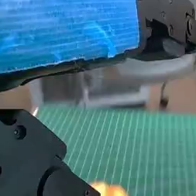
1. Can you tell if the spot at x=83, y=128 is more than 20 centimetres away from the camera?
yes
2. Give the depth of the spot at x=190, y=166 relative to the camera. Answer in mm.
365 millimetres
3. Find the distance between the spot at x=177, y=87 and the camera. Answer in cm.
181.9 centimetres
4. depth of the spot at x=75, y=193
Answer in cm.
10.0 centimetres
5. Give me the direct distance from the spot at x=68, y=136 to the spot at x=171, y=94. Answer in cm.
141.0 centimetres
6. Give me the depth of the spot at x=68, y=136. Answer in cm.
42.4 centimetres
